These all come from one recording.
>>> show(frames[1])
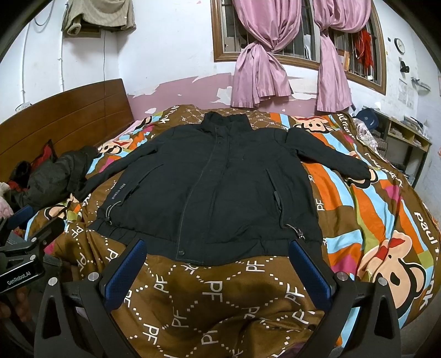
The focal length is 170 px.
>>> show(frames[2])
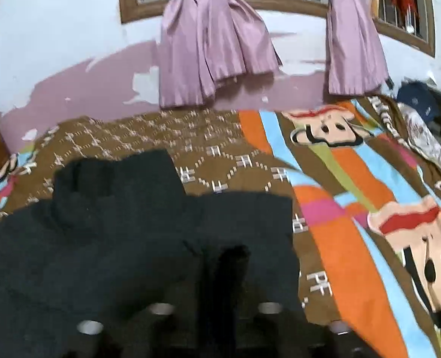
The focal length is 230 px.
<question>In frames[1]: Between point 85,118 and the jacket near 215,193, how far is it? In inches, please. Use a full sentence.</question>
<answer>The distance separating the jacket near 215,193 and point 85,118 is roughly 43.8 inches.</answer>
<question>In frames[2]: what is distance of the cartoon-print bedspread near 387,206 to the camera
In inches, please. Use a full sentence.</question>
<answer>The cartoon-print bedspread near 387,206 is at a depth of 16.4 inches.</answer>
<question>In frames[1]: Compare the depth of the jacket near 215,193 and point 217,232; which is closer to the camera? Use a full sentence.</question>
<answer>The nearer to the camera, of the jacket near 215,193 and point 217,232, is point 217,232.</answer>
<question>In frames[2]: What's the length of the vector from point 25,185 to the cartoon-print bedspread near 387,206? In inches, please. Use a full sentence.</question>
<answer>A string stretched from point 25,185 to the cartoon-print bedspread near 387,206 would measure 37.7 inches.</answer>
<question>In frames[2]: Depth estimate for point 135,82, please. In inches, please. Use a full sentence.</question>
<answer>Seen from the camera, point 135,82 lies at a depth of 35.1 inches.</answer>
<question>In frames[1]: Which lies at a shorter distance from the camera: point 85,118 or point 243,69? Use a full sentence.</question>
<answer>When point 85,118 and point 243,69 are compared by distance to the camera, the closer is point 85,118.</answer>
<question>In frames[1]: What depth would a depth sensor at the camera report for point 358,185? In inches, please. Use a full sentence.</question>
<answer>From the lens, point 358,185 is about 19.4 inches away.</answer>
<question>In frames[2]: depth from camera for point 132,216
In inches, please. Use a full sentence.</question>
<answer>Relative to the camera, point 132,216 sits at a depth of 12.2 inches.</answer>
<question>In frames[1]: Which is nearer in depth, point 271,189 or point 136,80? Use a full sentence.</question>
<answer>Between point 136,80 and point 271,189, the nearer to the camera turns out to be point 271,189.</answer>
